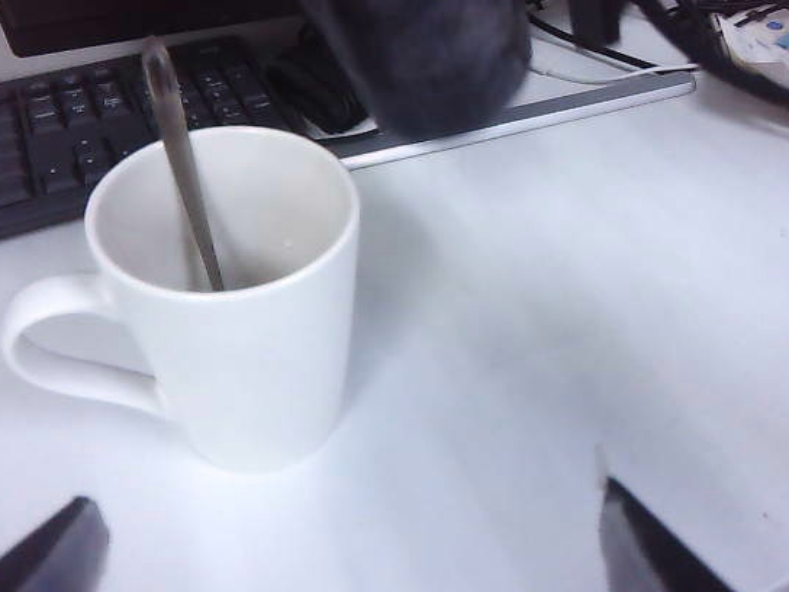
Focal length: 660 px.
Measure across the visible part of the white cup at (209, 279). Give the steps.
Actual size: about 12.1 cm
Endpoints: (151, 413), (276, 130)
Size in the image = sqrt((276 - 151)^2 + (413 - 130)^2) = 309 px
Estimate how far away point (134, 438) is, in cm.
28.6
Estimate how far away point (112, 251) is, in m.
0.207
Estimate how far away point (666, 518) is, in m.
0.274
